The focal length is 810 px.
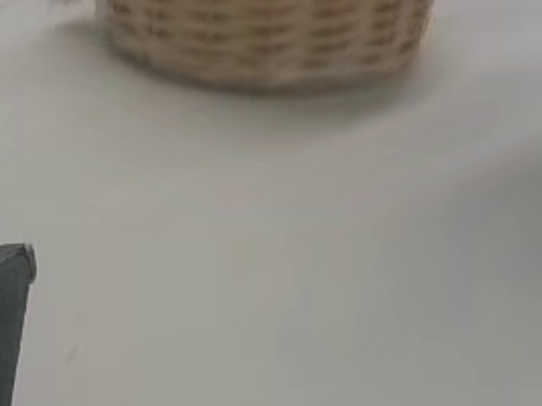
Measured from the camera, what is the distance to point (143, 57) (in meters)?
0.435

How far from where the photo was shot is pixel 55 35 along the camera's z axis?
1.530 feet

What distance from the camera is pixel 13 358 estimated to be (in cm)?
9.3

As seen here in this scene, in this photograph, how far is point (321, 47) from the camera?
1.369 feet

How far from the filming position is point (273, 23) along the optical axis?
40.3 centimetres

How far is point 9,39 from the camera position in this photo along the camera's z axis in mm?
455

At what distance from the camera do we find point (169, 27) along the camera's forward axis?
16.27 inches

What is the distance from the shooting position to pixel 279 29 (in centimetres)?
40.6
